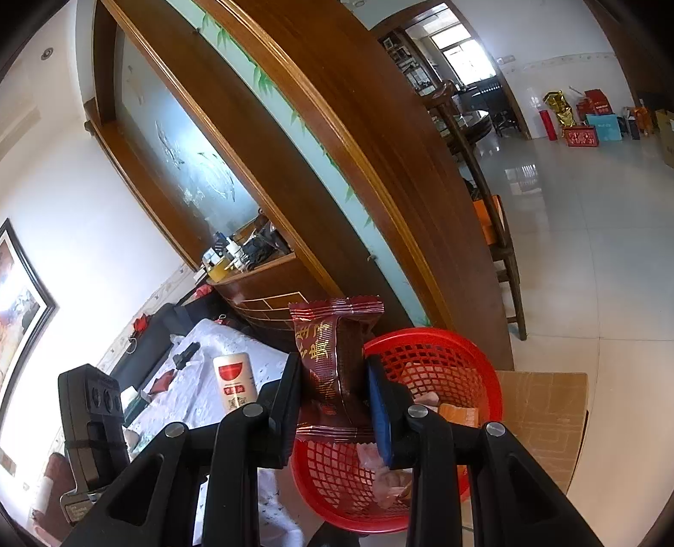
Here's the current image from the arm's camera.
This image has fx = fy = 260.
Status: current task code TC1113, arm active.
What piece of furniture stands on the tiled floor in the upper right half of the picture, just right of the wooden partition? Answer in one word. Chair
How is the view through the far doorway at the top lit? Bright daylight comes through a window there, which looks washed out.
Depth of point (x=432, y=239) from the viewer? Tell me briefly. Relative to the camera, point (x=432, y=239) sits at a depth of 40.3 cm.
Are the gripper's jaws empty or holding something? Holding something
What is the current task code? The current task code is TC1113.
